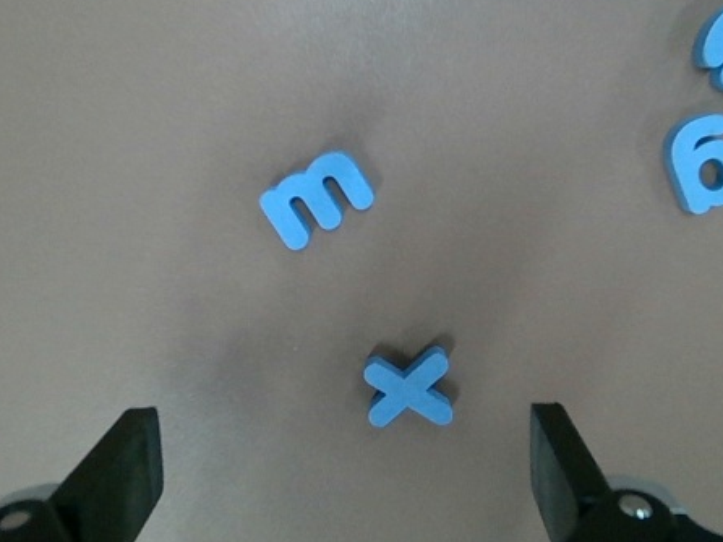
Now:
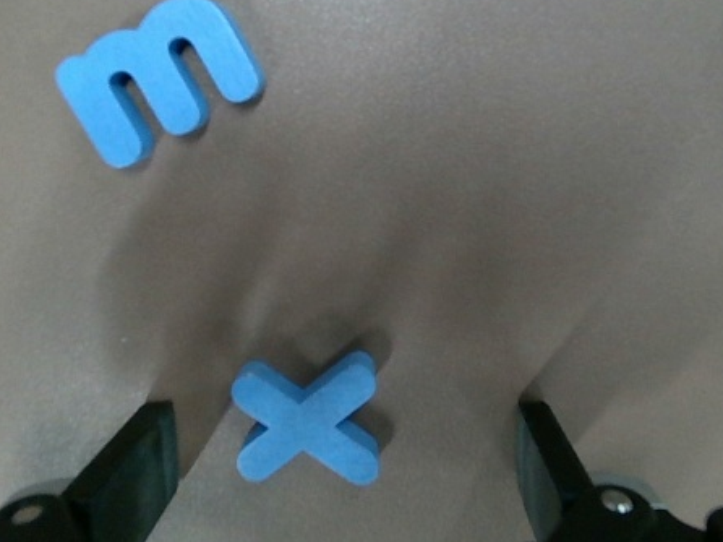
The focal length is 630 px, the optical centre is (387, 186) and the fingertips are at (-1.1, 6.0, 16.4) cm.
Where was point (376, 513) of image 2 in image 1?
[452, 442]
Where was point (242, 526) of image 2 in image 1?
[371, 456]
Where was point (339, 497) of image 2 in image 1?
[430, 433]
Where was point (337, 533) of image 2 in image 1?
[429, 456]
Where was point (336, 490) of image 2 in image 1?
[428, 429]
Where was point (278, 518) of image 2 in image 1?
[393, 449]
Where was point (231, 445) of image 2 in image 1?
[364, 407]
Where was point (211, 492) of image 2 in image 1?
[351, 436]
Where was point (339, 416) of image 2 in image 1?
[427, 385]
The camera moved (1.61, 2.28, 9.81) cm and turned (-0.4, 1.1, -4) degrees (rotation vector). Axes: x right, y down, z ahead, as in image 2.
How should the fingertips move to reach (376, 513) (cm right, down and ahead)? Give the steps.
Match in image 1: (452, 442)
Lens distortion: small
Corrected for the turn = (452, 442) rotated by (0.4, -1.1, 4) degrees = (422, 440)
Parallax in y = 440 - 513 = -73 px
Pixels from centre = 440 - 186 = 254 px
Depth = (focal length * move down - pixels from centre * move ahead) / parallax = (630 * 2.28 - 254 * 9.81) / (-73) = (1436.4 - 2491.74) / (-73) = -1055.34 / (-73) = 14.5 cm
Right of the camera = (x - centre x) * depth / focal length = (376 - 387) * 14.5 / 630 = -0.3 cm
Down from the camera = (y - centre y) * depth / focal length = (513 - 186) * 14.5 / 630 = 7.5 cm
From the fingertips = (right, down, depth) - fingertips = (-0.3, 7.5, 14.5) - (-1.1, 6.0, 16.4) = (0.8, 1.5, -1.9) cm
Would the fingertips close on that exact spot? maybe
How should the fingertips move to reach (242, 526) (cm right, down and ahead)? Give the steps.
Match in image 1: (371, 456)
Lens distortion: small
Corrected for the turn = (371, 456) rotated by (0.4, -1.1, 4) degrees = (340, 449)
Parallax in x = 340 - 242 = 98 px
Pixels from centre = 340 - 387 = -47 px
Depth = (focal length * move right - pixels from centre * move ahead) / parallax = (630 * 1.61 - (-47) * 9.81) / 98 = (1014.3 - (-461.07)) / 98 = 1475.37 / 98 = 15.1 cm
Right of the camera = (x - centre x) * depth / focal length = (242 - 387) * 15.1 / 630 = -3.5 cm
Down from the camera = (y - centre y) * depth / focal length = (526 - 186) * 15.1 / 630 = 8.1 cm
From the fingertips = (right, down, depth) - fingertips = (-3.5, 8.1, 15.1) - (-1.1, 6.0, 16.4) = (-2.4, 2.1, -1.3) cm
Would the fingertips close on that exact spot? no
